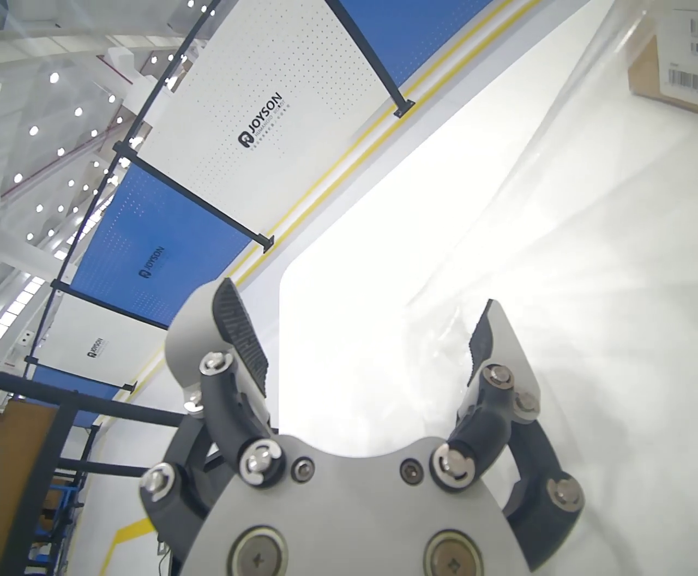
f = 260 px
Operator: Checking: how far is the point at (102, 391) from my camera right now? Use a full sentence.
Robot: The distance between the lens and the point at (102, 391) is 286.6 cm.
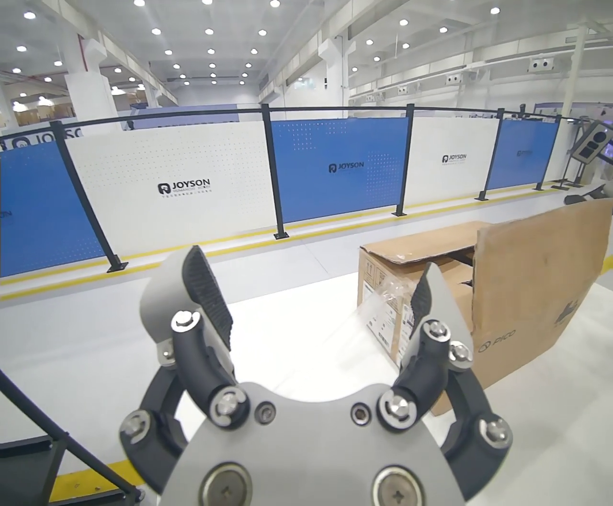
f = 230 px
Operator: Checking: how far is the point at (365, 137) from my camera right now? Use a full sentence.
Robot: The distance between the lens and the point at (365, 137) is 224.7 cm.
